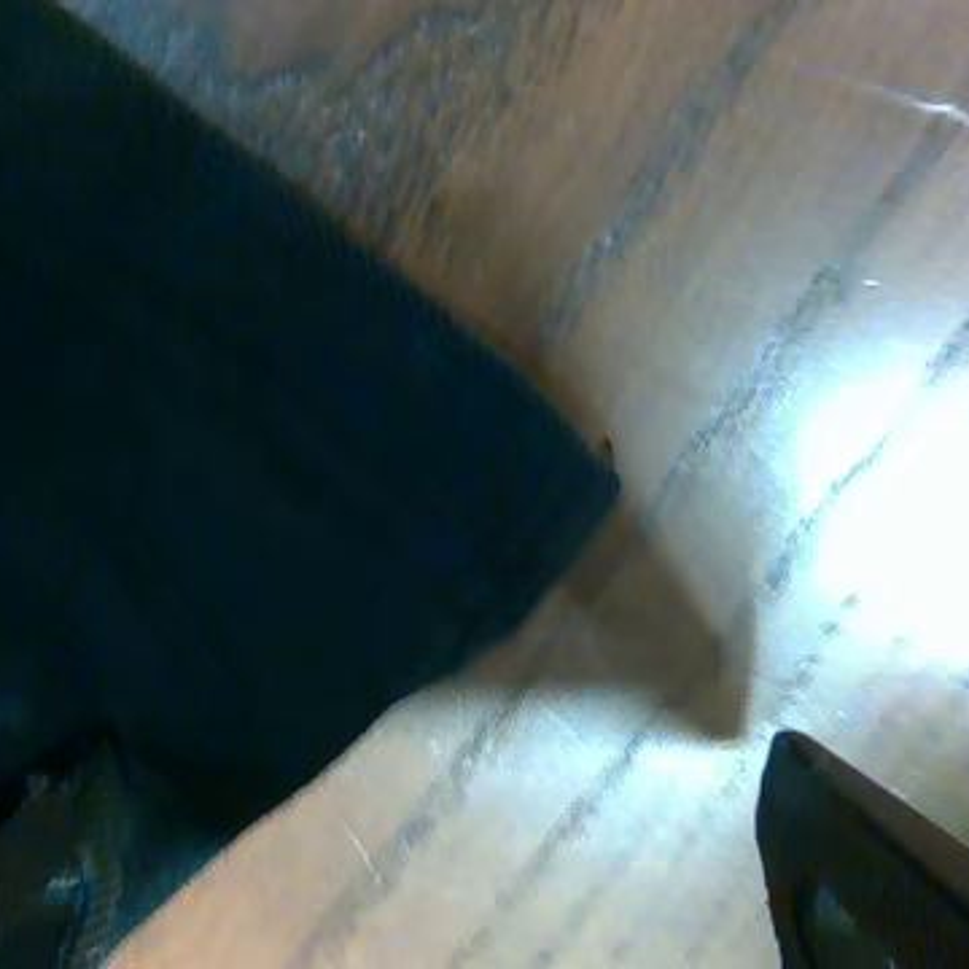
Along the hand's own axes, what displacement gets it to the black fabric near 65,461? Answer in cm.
left 3.7, up 3.8, forward 0.6
